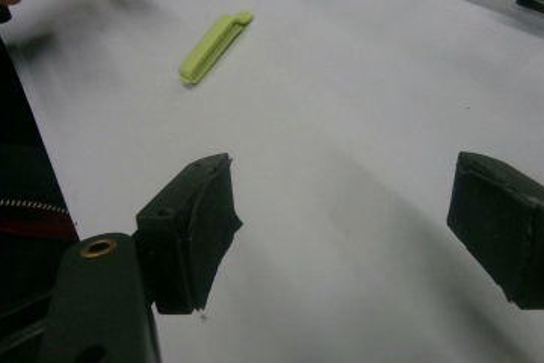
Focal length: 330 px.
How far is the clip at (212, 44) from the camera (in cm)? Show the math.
True span ≈ 1.7 cm
Edges: (202, 36), (223, 53)
Span in the image = √((223 - 202)² + (53 - 36)²) = 27 px
Distance from the camera = focal length · true span / span in the image = 330 · 1.7 / 27 = 20.8 cm
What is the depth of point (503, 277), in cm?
7.8
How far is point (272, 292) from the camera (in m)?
0.14
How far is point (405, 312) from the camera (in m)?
0.12
